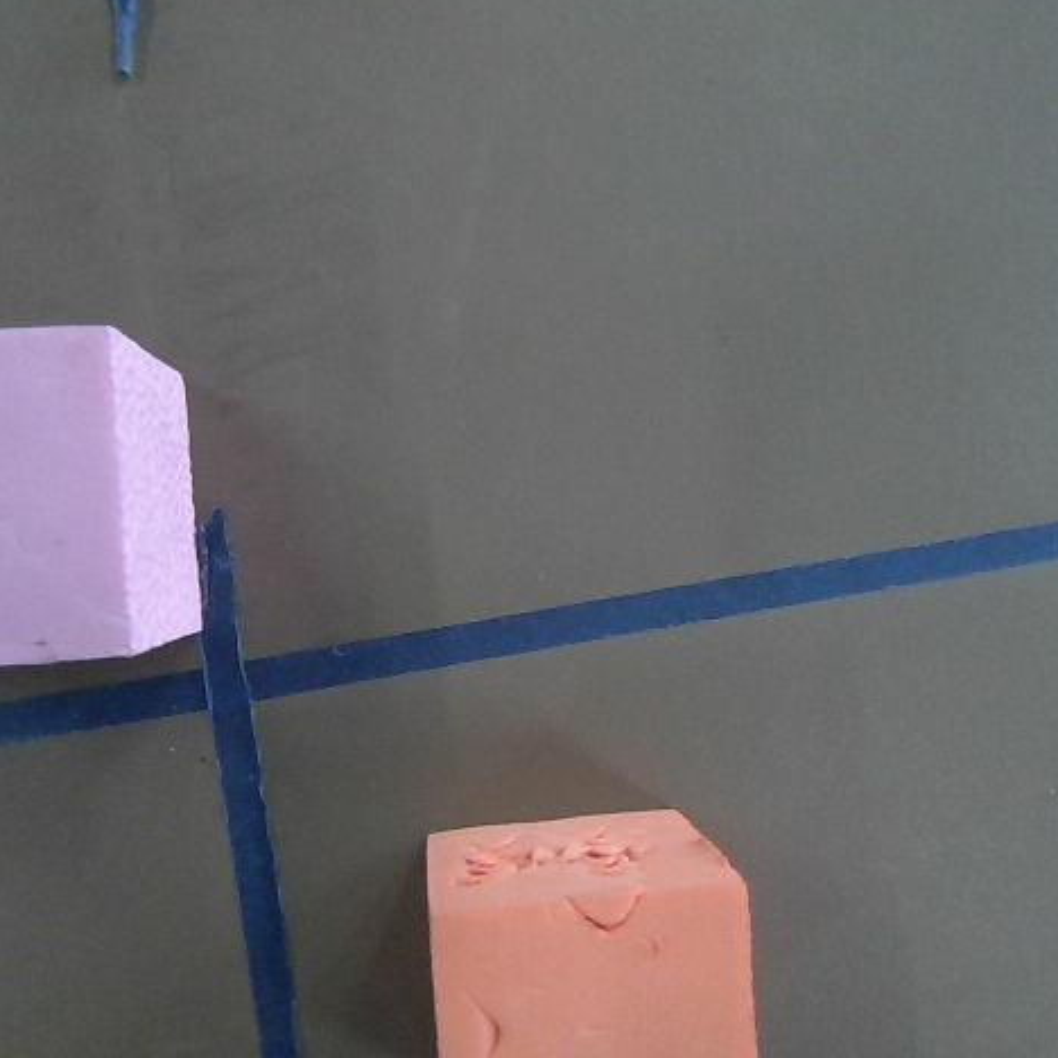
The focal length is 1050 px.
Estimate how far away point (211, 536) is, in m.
0.246
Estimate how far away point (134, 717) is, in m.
0.242
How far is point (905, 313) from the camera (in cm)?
27.4
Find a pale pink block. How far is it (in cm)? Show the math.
Pixel: (19, 457)
Endpoints: (7, 331), (27, 661)
Apparent size = sqrt((27 - 7)**2 + (661 - 331)**2) = 331 px
True size ~ 5.8 cm
Depth = focal length * true size / apparent size = 1050 * 5.8 / 331 = 18.4 cm
